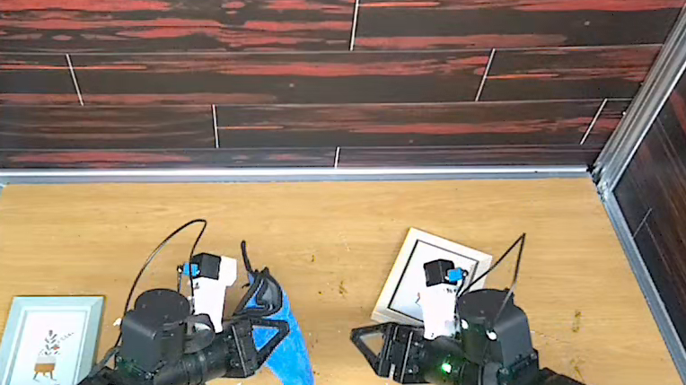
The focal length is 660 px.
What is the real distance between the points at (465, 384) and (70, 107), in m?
0.79
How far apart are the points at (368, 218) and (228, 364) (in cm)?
51.8
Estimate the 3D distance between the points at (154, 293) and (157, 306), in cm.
1.8
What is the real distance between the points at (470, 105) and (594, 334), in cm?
42.6
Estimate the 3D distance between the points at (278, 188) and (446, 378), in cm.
57.7
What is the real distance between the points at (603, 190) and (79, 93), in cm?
98.5
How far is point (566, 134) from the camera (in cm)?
120.5
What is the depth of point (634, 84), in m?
1.11
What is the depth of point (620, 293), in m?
1.07
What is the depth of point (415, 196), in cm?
120.2
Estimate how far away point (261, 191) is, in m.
1.21
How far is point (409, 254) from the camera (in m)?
1.09
